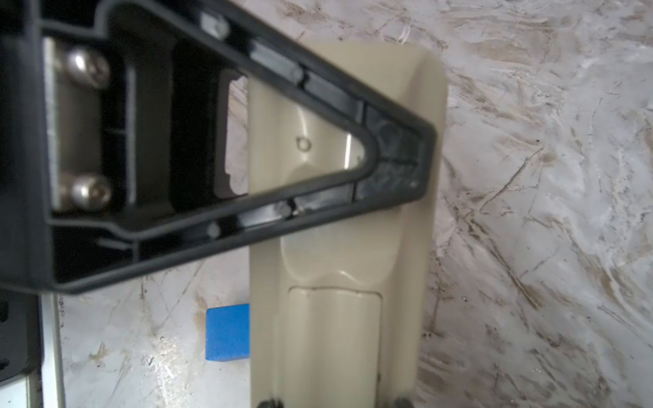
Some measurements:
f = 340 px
(1) How far from the camera would you say the point at (574, 168) is?
A) 0.904 metres
B) 0.517 metres
C) 1.581 metres
D) 0.295 metres
Solution: D
(2) How far from the camera would you say the point at (344, 372) is?
A) 0.049 metres
B) 0.256 metres
C) 0.148 metres
D) 0.085 metres
Solution: D
(3) How far from the camera would you say the point at (376, 92) is?
A) 0.047 metres
B) 0.078 metres
Solution: B
(4) How far from the camera would you say the point at (267, 69) is?
A) 0.051 metres
B) 0.077 metres
C) 0.033 metres
Solution: B
